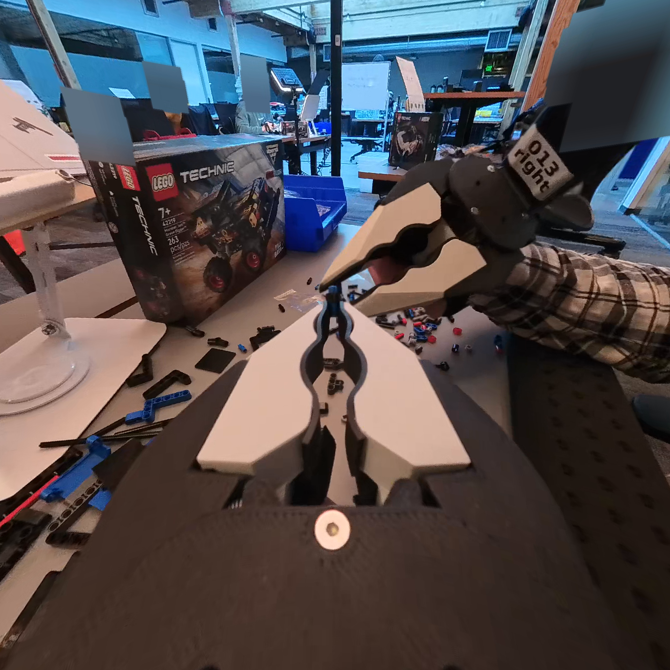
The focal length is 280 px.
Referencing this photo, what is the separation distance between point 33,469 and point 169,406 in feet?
0.326

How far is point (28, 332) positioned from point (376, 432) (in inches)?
19.55

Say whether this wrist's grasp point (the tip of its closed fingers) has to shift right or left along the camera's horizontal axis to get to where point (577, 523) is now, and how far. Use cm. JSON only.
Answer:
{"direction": "right", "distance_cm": 15.3}

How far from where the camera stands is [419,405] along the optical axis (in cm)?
7.8

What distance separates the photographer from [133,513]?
5.5 cm

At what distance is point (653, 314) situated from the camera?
9.97 inches

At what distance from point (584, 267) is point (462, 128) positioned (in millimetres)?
2691

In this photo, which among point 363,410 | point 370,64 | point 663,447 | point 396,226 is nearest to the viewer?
point 363,410

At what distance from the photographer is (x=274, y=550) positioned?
4.7 centimetres

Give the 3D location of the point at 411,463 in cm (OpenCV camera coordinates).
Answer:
(1.7, 2.9, 6.4)

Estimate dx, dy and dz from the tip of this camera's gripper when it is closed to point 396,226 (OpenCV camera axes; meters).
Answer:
(0.036, -0.049, 0.015)

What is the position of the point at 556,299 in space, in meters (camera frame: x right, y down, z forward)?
(0.211, -0.034, 0.267)

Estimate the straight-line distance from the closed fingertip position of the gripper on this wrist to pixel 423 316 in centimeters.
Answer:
25.9

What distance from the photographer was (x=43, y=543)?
18.5 centimetres

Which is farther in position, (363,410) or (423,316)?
(423,316)

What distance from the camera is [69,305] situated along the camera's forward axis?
411 mm

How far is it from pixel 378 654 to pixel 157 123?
11.403ft

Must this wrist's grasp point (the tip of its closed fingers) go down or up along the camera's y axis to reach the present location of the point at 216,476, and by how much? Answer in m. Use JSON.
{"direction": "down", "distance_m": 0.046}

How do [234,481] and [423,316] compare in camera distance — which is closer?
[234,481]

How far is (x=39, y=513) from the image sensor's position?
0.192 m

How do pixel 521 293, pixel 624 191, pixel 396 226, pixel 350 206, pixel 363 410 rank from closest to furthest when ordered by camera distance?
pixel 363 410, pixel 396 226, pixel 521 293, pixel 350 206, pixel 624 191

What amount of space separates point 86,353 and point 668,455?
107.5cm

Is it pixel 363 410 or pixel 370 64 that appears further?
pixel 370 64

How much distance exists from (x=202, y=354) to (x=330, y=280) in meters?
0.237

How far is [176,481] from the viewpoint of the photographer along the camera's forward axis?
0.198ft

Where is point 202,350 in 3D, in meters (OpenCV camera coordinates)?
(-0.158, 0.019, 0.334)

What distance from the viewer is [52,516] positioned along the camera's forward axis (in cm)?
19.6
